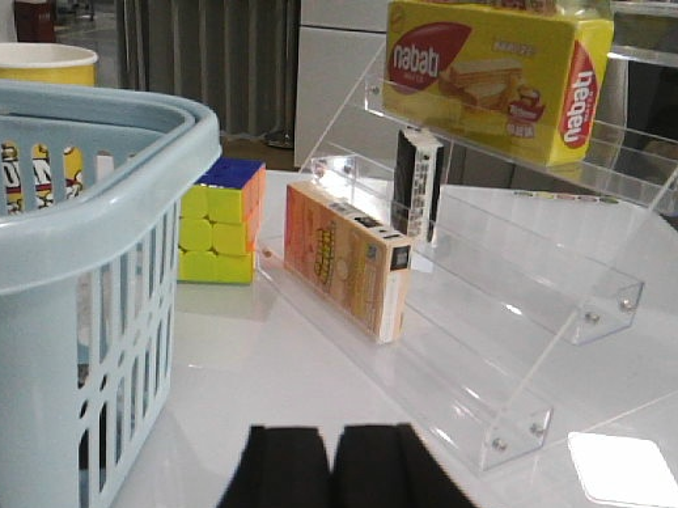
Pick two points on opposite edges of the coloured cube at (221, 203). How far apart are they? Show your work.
Real size ≈ 12.0 cm
Endpoints: (215, 282), (226, 157)
Size in pixels = √((226 − 215)² + (282 − 157)²) = 125 px
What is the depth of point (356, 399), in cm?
44.0
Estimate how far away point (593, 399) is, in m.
0.455
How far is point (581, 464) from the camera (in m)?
0.394
